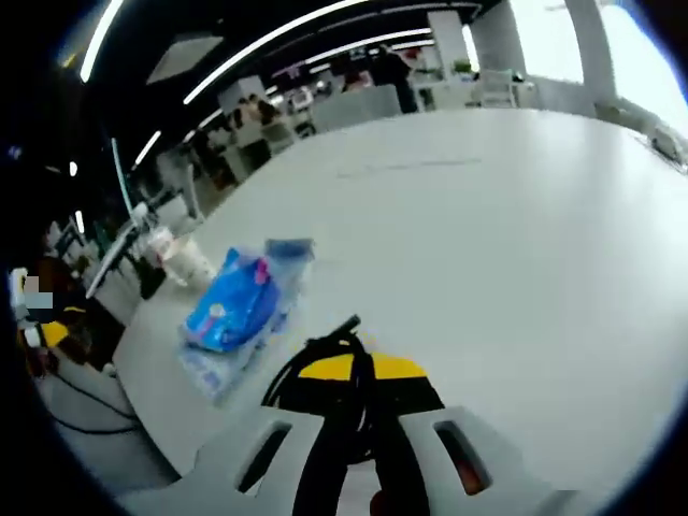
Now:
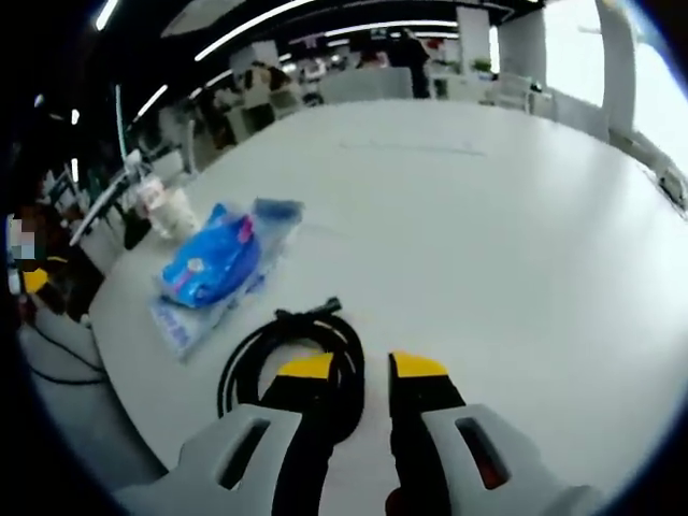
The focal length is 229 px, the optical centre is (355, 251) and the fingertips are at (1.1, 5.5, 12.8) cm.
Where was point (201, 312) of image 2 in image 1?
[230, 355]
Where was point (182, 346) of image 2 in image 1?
[214, 390]
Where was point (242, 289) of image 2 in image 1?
[266, 329]
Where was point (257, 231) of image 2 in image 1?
[272, 272]
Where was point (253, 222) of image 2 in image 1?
[268, 264]
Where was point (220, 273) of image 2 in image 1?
[244, 317]
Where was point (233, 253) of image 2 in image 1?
[253, 295]
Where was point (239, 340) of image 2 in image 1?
[271, 377]
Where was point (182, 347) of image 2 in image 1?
[214, 391]
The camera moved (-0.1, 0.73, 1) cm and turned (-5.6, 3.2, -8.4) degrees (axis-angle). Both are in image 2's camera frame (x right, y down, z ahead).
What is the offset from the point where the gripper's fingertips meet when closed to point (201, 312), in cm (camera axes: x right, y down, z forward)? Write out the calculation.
In image 1: (230, 355)
Lens distortion: too large to triangulate
Depth ≈ 18.5 cm
Right of the camera ≈ -15.4 cm
Down from the camera ≈ 6.1 cm
From the fingertips = (right, down, depth) - fingertips = (-15.4, 6.1, 18.5) - (1.1, 5.5, 12.8) = (-16.5, 0.6, 5.7) cm
Between the fingers? no
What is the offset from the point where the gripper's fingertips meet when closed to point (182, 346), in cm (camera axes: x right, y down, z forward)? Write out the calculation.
In image 1: (214, 390)
Lens distortion: too large to triangulate
Depth ≈ 15.1 cm
Right of the camera ≈ -15.9 cm
Down from the camera ≈ 8.7 cm
From the fingertips = (right, down, depth) - fingertips = (-15.9, 8.7, 15.1) - (1.1, 5.5, 12.8) = (-17.0, 3.2, 2.3) cm
Between the fingers? no
